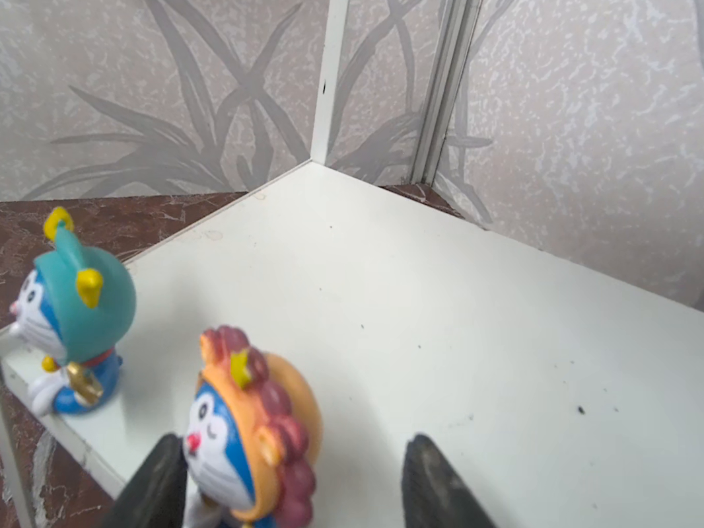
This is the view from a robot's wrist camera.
If each object's y is its pixel distance from the top edge of the image, which is farther from zero, the teal figurine located at (x=76, y=322) or the lion figurine located at (x=254, y=437)?
the lion figurine
Is the teal figurine located at (x=76, y=322) the wrong answer to 'which is more to the left in this image, the teal figurine located at (x=76, y=322) or the lion figurine located at (x=254, y=437)?'
no
A curtain drawn across the picture starting from the left side would cover which first, the lion figurine located at (x=254, y=437) or the teal figurine located at (x=76, y=322)?
the teal figurine
If the image is revealed gradually from the bottom up, which of the teal figurine located at (x=76, y=322) or the lion figurine located at (x=254, y=437) appears first?
the lion figurine
